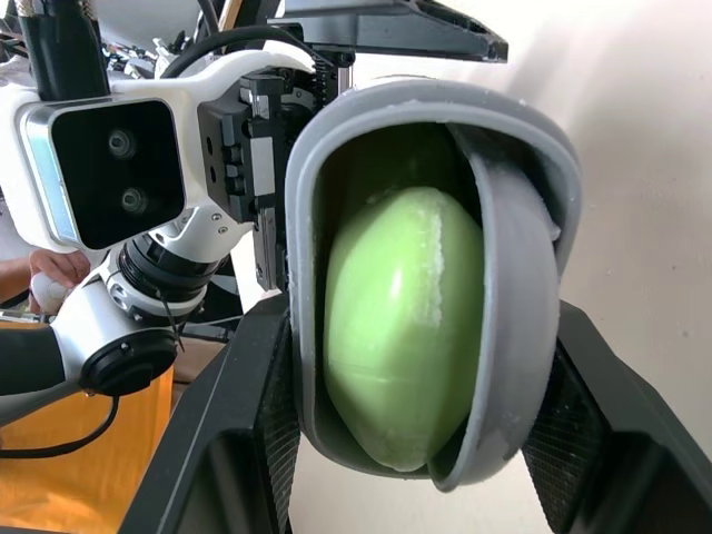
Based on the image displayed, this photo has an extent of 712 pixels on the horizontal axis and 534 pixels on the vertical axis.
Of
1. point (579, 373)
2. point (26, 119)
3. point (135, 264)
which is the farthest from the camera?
point (135, 264)

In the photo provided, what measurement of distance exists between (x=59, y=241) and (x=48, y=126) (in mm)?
33

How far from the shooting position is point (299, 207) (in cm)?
6.3

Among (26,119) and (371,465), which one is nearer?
(371,465)

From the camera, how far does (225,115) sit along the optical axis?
13.2 centimetres

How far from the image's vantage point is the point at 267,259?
149 millimetres

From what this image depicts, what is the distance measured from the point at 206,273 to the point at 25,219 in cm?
14.6

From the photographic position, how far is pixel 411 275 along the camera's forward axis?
5.6 centimetres

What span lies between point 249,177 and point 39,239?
0.210 ft

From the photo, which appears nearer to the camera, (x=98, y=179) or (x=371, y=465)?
(x=371, y=465)

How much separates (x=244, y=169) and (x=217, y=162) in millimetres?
12

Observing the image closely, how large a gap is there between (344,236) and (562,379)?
3.9 centimetres

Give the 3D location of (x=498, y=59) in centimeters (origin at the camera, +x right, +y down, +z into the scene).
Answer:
(3.2, -4.7, 9.7)

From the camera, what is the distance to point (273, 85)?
14.3 cm

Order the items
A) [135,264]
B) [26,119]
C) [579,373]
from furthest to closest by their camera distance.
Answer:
[135,264]
[26,119]
[579,373]

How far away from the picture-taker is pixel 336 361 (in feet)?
0.203

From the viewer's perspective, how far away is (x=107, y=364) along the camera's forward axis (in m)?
0.287

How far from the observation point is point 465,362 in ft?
0.196

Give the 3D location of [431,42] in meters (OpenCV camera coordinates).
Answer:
(0.017, -0.053, 0.102)

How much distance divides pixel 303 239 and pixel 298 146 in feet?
0.045

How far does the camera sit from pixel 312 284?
65 mm

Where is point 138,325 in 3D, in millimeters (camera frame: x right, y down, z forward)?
(-147, 38, 290)
